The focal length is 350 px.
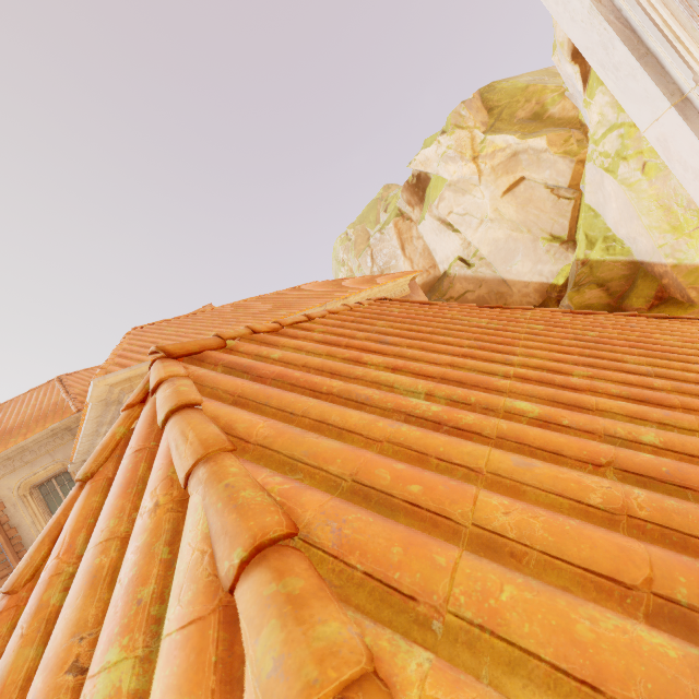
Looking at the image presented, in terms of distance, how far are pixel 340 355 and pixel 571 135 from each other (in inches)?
626

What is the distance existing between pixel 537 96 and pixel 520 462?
18.7 metres

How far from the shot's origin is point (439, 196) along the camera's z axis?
1761cm

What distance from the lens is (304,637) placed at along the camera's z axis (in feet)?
1.96

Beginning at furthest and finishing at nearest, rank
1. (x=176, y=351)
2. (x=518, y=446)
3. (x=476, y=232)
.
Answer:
1. (x=476, y=232)
2. (x=176, y=351)
3. (x=518, y=446)

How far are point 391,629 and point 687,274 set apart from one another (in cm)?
1133

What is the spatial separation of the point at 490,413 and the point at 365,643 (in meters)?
1.19

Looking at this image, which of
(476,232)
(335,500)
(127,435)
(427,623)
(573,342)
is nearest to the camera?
(427,623)

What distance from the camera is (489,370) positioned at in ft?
6.91

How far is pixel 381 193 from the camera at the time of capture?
43.0m

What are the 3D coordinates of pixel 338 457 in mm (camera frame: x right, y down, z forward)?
(-38, 359, 1165)

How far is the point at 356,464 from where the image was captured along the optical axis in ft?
3.70

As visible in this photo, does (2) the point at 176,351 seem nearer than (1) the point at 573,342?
Yes

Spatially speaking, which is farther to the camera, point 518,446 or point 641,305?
point 641,305

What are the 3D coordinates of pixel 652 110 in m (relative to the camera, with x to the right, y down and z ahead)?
(5.24, -4.13, 6.05)

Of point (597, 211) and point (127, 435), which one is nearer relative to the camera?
point (127, 435)

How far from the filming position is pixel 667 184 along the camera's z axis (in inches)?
335

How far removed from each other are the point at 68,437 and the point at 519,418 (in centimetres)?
1421

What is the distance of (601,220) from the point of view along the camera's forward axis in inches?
433

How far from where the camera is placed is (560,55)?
424 inches

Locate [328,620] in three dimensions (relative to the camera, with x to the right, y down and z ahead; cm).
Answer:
(-4, 49, 63)

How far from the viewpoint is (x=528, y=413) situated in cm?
156

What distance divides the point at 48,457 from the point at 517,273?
1902cm
